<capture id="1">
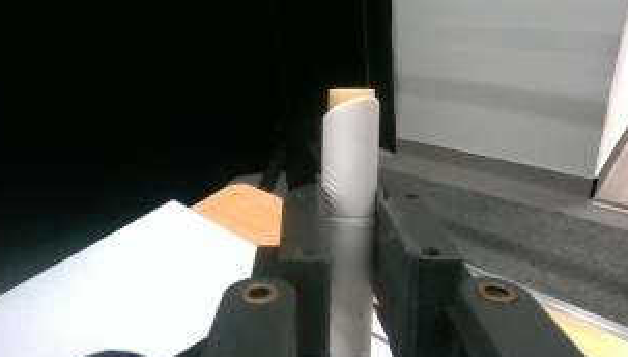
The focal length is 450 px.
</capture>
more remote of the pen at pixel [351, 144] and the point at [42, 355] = point at [42, 355]
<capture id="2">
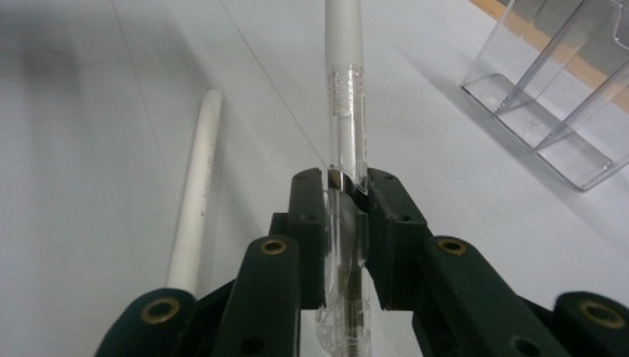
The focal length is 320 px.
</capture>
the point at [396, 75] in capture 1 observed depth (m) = 1.8
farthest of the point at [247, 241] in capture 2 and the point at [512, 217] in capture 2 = point at [512, 217] in capture 2
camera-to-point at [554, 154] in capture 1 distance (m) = 1.5
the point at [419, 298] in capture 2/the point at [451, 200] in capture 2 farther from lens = point at [451, 200] in capture 2
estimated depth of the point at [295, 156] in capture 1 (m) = 1.5
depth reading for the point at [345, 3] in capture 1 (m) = 1.2
